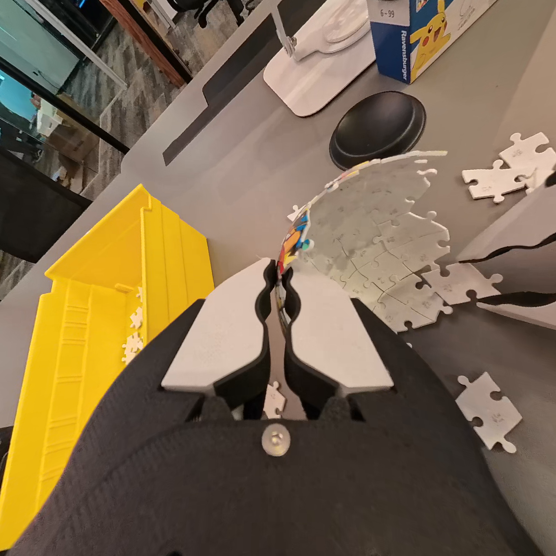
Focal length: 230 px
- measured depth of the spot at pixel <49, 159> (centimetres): 372.6
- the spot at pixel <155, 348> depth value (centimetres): 7.3
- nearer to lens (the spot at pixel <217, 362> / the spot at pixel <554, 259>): spot at pixel <217, 362>
